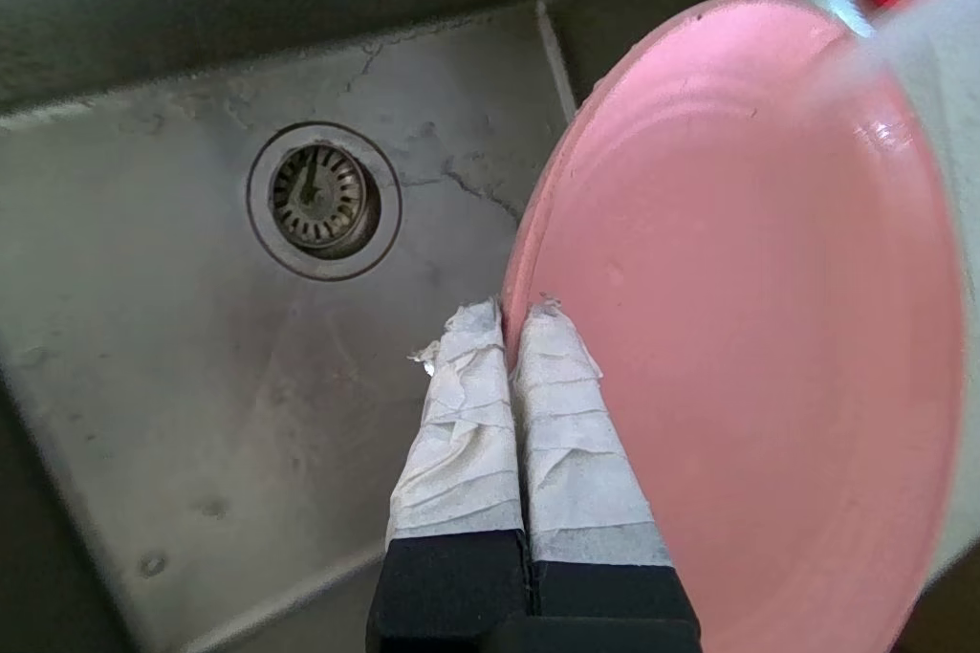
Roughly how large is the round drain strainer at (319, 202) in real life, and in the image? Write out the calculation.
Physical size ≈ 7.8 cm
Edges: (311, 145), (326, 248)
Size in the image = √((326 - 311)² + (248 - 145)²) = 104 px
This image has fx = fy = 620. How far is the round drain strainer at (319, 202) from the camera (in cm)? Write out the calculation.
Distance from the camera = focal length · physical size / size in the image = 620 · 7.8 / 104 = 46.5 cm
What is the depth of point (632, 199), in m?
0.168
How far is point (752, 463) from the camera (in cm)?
19.7
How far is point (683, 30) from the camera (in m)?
0.144
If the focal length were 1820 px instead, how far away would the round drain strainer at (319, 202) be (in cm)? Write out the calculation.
Distance from the camera = focal length · physical size / size in the image = 1820 · 7.8 / 104 = 136.5 cm
